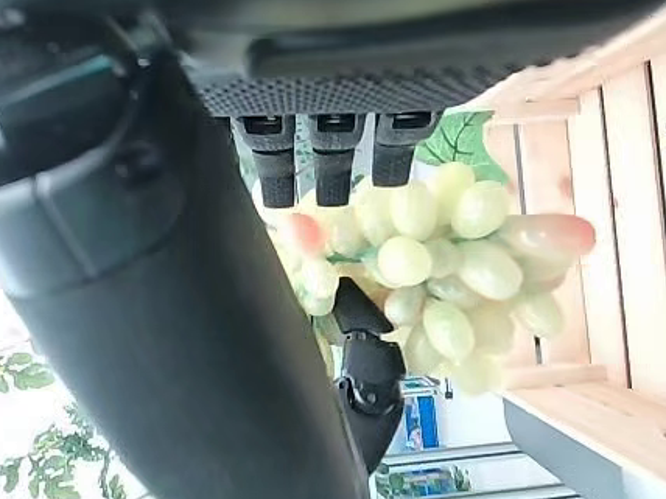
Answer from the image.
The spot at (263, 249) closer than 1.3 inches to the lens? nope
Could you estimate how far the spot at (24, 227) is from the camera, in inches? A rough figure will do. It's roughly 2 inches from the lens.
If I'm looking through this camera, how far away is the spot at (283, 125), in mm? The spot at (283, 125) sits about 128 millimeters away.
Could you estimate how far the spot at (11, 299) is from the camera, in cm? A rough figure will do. Estimated at 6 centimeters.
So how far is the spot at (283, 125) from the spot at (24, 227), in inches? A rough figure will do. Estimated: 3 inches.
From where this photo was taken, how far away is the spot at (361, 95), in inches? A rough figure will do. 3 inches.
